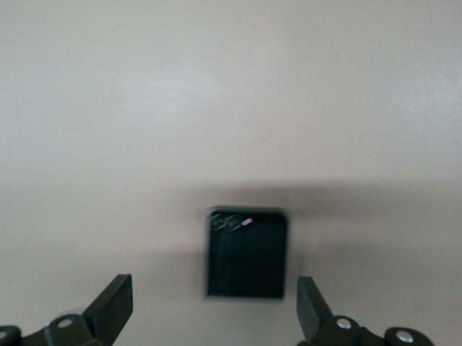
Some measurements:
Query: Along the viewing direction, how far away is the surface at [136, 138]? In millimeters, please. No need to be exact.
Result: Approx. 248 mm.
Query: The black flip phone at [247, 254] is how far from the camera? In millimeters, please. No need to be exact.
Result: Approx. 255 mm.
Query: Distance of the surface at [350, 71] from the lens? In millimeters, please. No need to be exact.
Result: Approx. 239 mm.
